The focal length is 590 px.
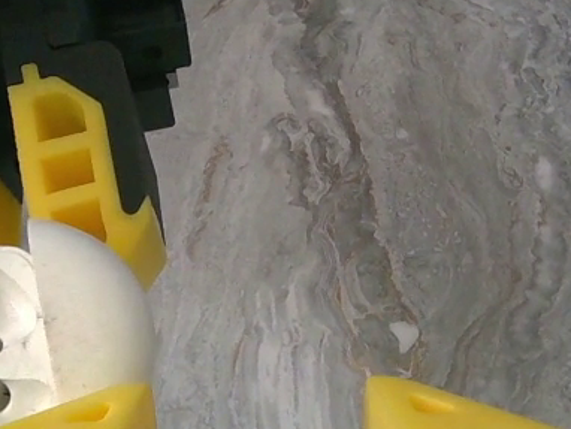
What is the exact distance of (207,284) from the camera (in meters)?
0.430

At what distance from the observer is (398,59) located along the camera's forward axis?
55.0cm

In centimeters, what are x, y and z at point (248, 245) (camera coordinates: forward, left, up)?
(44.6, 2.8, -2.4)

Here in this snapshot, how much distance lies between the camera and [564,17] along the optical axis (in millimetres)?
566

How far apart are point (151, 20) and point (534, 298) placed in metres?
0.353

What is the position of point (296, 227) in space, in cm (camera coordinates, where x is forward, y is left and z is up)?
(45.1, -0.8, -1.0)

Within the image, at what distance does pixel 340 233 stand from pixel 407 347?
0.098 meters

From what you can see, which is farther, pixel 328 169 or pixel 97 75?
pixel 328 169

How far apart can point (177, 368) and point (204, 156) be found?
0.186 meters

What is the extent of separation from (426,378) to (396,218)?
0.123 m

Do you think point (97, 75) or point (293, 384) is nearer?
point (97, 75)

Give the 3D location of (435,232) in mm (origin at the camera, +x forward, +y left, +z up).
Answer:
(441, -111, -13)

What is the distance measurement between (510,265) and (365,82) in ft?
0.692

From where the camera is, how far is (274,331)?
0.406 meters

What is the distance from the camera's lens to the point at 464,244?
17.08 inches

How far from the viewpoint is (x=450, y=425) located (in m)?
0.076

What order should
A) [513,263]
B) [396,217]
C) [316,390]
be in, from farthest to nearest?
[396,217] > [513,263] > [316,390]

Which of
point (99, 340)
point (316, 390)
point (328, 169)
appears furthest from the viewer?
point (328, 169)

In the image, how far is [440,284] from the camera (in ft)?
1.370

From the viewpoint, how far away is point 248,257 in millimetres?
440

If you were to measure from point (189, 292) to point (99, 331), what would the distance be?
13.30 inches

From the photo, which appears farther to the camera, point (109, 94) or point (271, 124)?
point (271, 124)

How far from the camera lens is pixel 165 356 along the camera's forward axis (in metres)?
0.401
